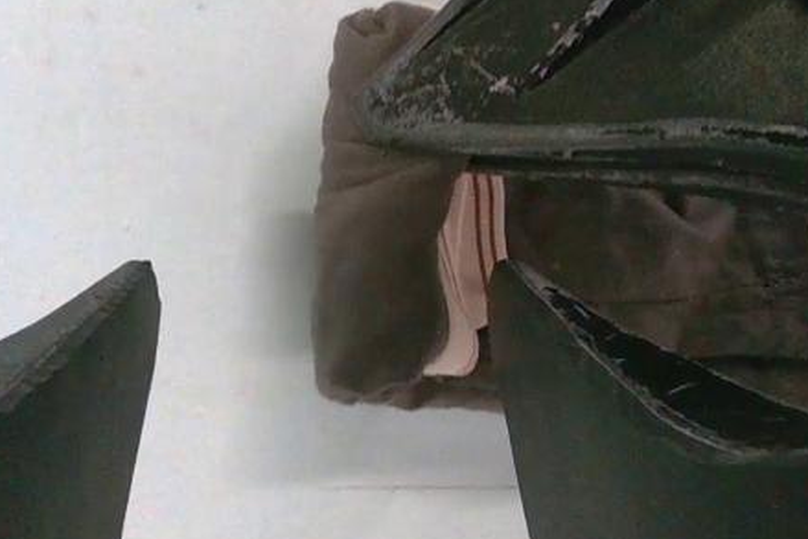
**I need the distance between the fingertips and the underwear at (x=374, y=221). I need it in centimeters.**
1.5 centimetres

